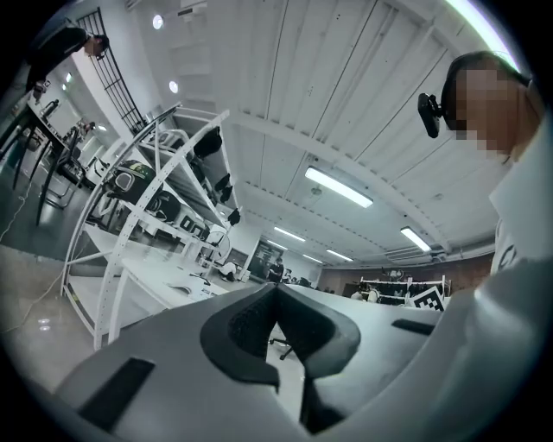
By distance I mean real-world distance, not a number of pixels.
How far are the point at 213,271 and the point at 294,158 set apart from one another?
4582 millimetres

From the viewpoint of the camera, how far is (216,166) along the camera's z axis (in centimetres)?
134.2

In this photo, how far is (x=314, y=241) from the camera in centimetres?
523.1

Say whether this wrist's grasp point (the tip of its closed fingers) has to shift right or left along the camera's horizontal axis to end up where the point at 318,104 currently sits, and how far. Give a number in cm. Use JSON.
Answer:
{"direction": "right", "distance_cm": 49.7}

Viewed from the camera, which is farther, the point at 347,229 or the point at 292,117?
the point at 347,229

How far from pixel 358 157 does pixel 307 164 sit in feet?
2.781

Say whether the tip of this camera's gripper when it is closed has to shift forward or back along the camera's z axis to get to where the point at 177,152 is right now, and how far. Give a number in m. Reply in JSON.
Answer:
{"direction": "forward", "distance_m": 0.521}

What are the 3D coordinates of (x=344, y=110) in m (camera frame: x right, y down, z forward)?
(0.799, -1.295, 1.159)

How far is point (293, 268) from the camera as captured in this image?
558.3 cm

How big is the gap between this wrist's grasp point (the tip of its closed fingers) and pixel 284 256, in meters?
5.747

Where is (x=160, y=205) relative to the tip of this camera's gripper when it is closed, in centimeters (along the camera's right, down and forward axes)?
(-93.3, -17.4, 73.1)

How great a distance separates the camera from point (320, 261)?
5589mm

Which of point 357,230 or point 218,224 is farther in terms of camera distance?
point 357,230

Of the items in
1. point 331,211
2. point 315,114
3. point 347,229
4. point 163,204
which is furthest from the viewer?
point 347,229

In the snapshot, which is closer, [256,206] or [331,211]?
[331,211]

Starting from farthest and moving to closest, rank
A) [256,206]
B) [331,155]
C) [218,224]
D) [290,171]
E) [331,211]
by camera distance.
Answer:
1. [256,206]
2. [331,211]
3. [290,171]
4. [218,224]
5. [331,155]

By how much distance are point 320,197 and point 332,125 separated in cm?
162.8

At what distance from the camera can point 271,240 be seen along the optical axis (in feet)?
18.720

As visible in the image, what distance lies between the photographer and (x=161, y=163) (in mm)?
849

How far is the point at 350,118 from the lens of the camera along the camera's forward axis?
121.0 cm

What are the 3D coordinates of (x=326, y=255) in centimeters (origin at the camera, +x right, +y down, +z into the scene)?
(220.8, 155.2, 545.9)

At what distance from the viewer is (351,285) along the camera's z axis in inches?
182.69

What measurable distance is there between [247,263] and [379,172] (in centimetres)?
550.4

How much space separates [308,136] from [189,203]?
196.8cm

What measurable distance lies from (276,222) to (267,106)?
4067 millimetres

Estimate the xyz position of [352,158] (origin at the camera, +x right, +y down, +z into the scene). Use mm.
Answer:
(1138, -930, 1668)

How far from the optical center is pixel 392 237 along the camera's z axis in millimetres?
2916
